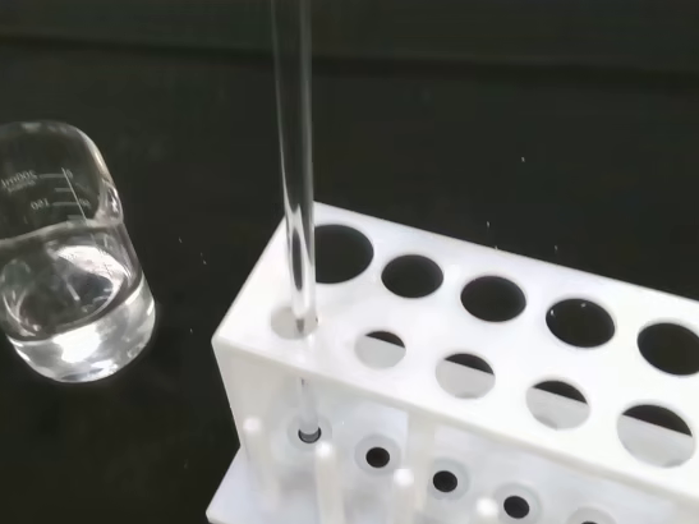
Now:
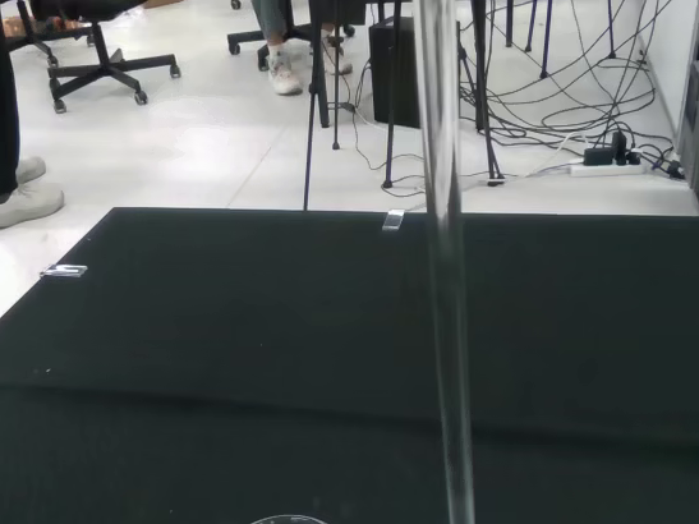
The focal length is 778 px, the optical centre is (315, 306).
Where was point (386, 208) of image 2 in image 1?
out of view
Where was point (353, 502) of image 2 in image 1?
[163, 141]
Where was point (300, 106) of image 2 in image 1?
out of view
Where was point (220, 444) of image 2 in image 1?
[11, 83]
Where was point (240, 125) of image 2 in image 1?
out of view
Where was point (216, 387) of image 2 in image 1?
[11, 21]
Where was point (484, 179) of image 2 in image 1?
out of view
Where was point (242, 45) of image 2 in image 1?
out of view
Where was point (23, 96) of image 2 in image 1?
out of view
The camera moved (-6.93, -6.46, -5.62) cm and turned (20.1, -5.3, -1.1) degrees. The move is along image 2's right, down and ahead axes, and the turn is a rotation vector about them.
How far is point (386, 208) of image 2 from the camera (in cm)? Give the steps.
Match in image 1: out of view, so can't triangulate
Depth ≈ 250.3 cm
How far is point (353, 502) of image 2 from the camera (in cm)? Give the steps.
Match in image 1: (163, 141)
Lens distortion: small
Corrected for the turn = (163, 141) rotated by (-20.1, 5.3, 1.1) degrees = (239, 415)
Disparity in x = 239 - 353 = -114 px
Pixels from centre = 239 - 315 = -76 px
Depth = (focal length × move right - pixels from centre × move ahead) / disparity = (778 × (-6.93) - (-76) × (-5.62)) / (-114) = (-5391.54 - 427.12) / (-114) = -5818.66 / (-114) = 51.0 cm
